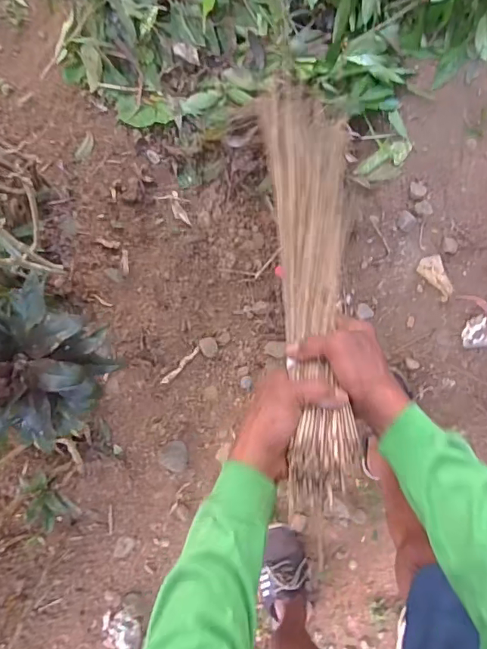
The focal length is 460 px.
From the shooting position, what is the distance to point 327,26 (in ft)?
2.946

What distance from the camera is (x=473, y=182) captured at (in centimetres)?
96.2

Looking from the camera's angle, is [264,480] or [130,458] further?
[130,458]

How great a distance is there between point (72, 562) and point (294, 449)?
1.001 m

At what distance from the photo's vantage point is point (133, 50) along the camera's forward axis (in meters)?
1.040

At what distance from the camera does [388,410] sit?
1.314ft

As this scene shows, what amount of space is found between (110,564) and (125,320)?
601mm

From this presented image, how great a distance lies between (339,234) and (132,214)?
66.5cm

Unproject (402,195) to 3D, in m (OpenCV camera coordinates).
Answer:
(0.362, -0.290, 0.989)

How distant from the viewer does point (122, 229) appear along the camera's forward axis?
1.134 meters

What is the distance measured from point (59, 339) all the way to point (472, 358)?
0.843m

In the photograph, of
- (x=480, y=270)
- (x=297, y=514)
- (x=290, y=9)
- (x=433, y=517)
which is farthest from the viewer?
(x=297, y=514)

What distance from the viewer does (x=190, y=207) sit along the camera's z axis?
3.589ft

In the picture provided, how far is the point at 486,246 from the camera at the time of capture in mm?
967

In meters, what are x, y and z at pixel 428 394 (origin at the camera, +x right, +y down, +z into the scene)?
(0.434, 0.165, 1.016)

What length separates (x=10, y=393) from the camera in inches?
22.76

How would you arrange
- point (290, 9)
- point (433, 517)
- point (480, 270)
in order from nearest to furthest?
point (433, 517) < point (290, 9) < point (480, 270)

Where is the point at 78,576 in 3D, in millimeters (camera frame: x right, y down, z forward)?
(-385, 608, 1183)

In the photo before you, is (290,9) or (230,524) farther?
(290,9)

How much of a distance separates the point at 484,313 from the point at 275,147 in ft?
2.004

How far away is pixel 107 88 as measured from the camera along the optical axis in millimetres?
1122

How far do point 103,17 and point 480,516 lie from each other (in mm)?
1166

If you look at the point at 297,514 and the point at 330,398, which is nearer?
the point at 330,398
